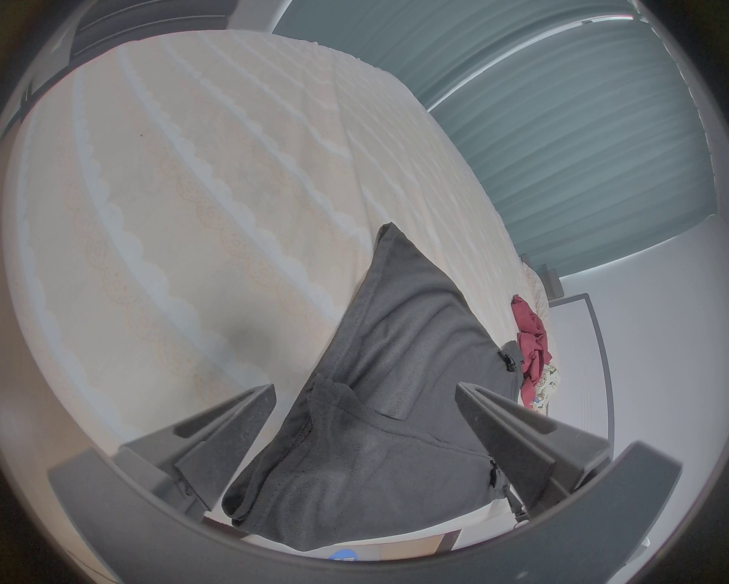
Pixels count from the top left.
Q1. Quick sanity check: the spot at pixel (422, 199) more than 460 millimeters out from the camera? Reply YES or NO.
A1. NO

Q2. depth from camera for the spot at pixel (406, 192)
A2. ~304 millimeters

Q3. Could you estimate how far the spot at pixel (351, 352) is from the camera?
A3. ~153 millimeters

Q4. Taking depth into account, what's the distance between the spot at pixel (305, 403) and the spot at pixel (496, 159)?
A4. ~1697 millimeters

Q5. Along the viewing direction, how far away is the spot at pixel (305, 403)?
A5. ~120 millimeters

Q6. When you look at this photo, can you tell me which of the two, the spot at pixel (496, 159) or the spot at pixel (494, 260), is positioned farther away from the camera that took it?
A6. the spot at pixel (496, 159)

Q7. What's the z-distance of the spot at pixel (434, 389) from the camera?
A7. ~210 millimeters

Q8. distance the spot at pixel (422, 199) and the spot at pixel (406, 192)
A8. ~48 millimeters

